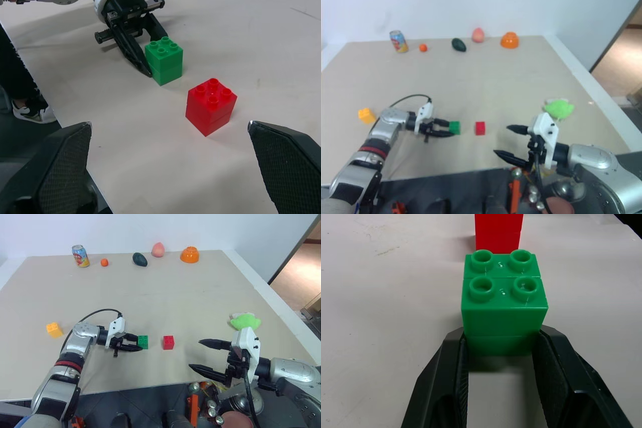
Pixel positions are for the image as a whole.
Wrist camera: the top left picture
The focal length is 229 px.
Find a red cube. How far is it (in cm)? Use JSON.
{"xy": [212, 106], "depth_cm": 18.8}
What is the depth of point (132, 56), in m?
0.27
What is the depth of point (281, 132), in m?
0.08
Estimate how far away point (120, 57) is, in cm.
29.3
